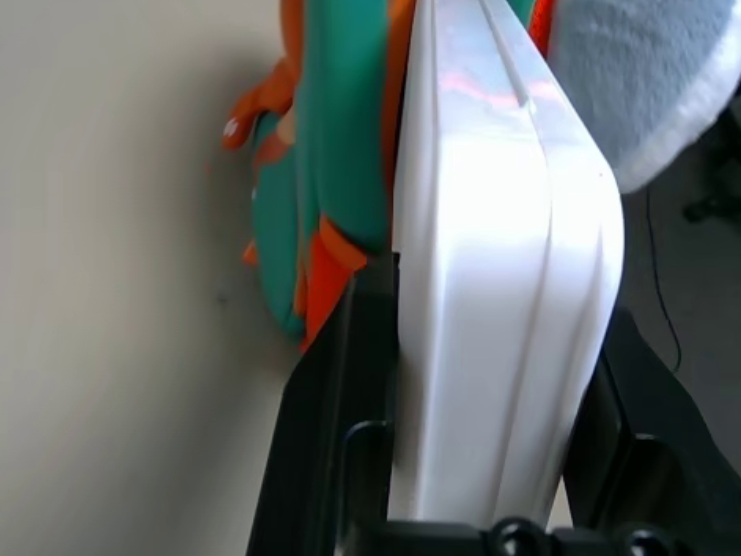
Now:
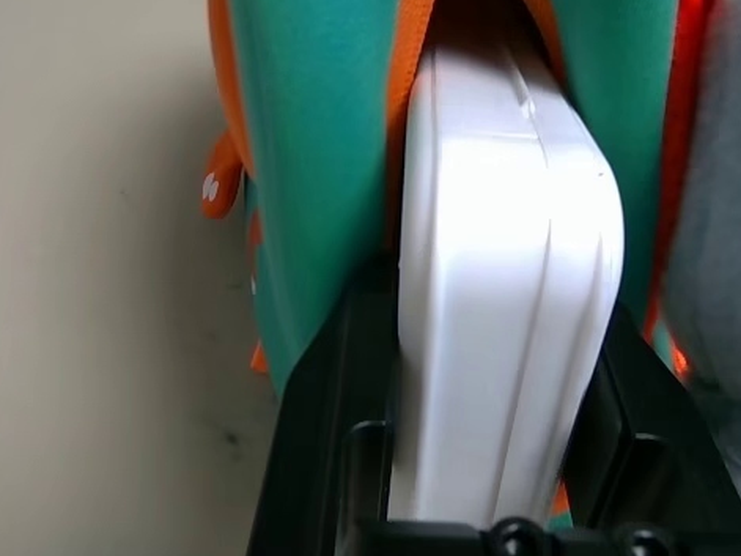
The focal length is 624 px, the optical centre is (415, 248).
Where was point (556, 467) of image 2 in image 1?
on the gripper
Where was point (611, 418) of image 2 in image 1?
on the gripper
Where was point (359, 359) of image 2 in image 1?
on the gripper
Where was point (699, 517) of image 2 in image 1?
on the gripper
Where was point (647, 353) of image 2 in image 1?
on the gripper
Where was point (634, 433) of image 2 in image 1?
on the gripper
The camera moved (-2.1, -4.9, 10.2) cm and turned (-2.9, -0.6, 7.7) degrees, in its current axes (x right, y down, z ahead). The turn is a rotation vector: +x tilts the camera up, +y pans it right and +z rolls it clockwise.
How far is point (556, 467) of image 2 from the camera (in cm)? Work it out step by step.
Match in image 1: it moves with the camera, so can't triangulate
Depth by eye ≈ 9.8 cm
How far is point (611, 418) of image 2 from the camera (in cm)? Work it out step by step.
Match in image 1: it moves with the camera, so can't triangulate
Depth by eye ≈ 8.4 cm
